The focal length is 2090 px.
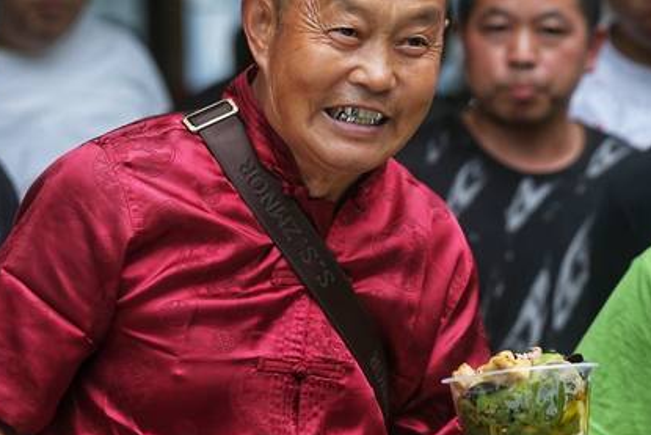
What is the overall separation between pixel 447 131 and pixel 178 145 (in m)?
1.46

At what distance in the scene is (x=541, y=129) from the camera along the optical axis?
4131 mm

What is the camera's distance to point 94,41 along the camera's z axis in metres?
5.31

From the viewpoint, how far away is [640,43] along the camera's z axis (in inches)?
185

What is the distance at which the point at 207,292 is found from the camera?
8.93 feet

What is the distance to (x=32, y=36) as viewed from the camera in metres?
5.21

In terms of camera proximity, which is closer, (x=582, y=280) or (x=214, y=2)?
(x=582, y=280)

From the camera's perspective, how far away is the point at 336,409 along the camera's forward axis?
2.75 metres

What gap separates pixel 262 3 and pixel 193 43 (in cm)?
510

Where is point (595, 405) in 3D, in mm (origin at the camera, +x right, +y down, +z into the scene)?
(394, 275, 3034)

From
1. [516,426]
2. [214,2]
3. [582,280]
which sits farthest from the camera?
[214,2]

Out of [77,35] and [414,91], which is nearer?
[414,91]

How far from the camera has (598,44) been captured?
455 centimetres

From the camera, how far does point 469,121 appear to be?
4184 mm

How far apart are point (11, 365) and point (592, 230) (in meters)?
1.30

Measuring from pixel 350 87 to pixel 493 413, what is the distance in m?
0.47

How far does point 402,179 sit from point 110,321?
19.5 inches

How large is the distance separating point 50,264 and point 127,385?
183 mm

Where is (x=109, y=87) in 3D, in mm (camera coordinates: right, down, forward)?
(-523, -314, 5140)

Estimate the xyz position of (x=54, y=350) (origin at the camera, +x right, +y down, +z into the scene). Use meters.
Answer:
(-0.34, 0.17, 2.67)

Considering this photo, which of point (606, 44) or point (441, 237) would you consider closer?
point (441, 237)

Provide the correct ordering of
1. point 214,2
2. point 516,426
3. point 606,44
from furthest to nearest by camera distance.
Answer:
point 214,2, point 606,44, point 516,426

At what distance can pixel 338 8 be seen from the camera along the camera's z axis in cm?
274
